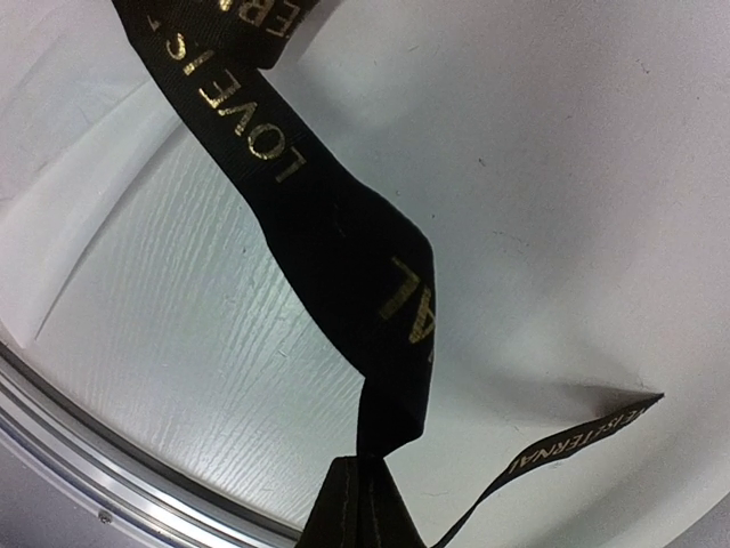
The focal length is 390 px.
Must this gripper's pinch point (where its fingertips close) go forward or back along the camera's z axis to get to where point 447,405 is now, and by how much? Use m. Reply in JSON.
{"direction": "forward", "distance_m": 0.067}

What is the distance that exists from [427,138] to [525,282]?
0.064 meters

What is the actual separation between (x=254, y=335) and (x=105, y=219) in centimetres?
8.0

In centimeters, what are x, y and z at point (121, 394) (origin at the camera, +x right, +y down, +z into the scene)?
(-12.4, 6.3, 17.5)

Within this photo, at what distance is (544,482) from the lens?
0.178 m

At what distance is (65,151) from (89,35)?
0.050 meters

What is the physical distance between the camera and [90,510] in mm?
204

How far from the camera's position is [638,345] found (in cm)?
14.4

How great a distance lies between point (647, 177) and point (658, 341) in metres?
0.078

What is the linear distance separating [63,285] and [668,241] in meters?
0.273

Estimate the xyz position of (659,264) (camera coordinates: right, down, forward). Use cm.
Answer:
(12.6, -0.4, 13.0)

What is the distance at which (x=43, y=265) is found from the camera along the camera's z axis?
0.494 ft

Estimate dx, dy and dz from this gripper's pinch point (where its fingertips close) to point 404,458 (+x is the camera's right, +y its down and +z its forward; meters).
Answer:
(0.021, 0.037, 0.080)

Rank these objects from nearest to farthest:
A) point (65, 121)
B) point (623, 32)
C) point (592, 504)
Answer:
point (623, 32)
point (65, 121)
point (592, 504)

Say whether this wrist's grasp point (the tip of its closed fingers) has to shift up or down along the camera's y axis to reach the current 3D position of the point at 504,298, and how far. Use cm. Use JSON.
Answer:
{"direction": "up", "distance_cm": 4.2}

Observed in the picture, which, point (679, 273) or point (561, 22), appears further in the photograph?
point (679, 273)

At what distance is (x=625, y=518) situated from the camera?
7.62 inches

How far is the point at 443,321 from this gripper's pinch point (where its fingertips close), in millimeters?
69

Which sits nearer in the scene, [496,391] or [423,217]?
[423,217]

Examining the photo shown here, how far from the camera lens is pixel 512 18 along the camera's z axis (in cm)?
10.5

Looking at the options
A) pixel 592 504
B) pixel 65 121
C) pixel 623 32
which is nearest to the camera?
pixel 623 32

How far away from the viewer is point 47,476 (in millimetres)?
197

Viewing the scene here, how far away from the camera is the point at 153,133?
0.126m

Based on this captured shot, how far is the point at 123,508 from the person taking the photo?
19.9 centimetres

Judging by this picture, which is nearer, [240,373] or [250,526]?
[240,373]

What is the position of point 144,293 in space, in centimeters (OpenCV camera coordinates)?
(-9.1, 0.8, 15.1)

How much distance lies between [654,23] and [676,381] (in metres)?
0.167
